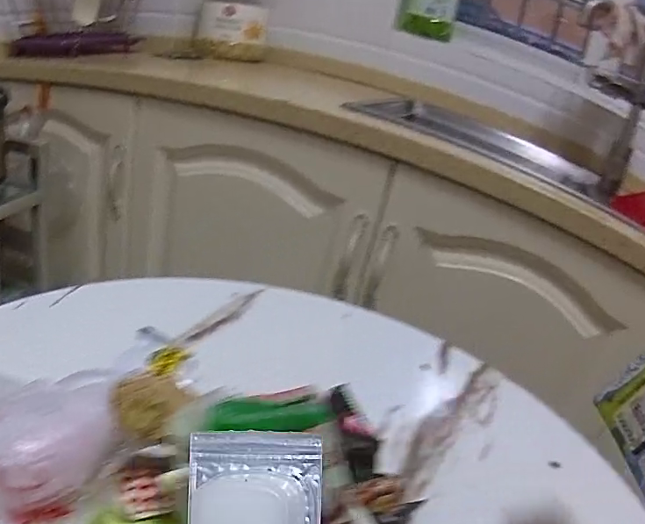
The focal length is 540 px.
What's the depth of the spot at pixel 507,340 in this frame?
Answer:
80.9 cm
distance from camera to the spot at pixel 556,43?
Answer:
122.7 cm
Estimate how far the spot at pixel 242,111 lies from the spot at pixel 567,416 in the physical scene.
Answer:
68.2 cm
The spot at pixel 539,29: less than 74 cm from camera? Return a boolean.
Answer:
false
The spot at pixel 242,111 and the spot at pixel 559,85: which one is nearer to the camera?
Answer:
the spot at pixel 242,111
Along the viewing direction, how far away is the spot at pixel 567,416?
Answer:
80.6 cm
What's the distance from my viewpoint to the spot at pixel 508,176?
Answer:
73.9 cm
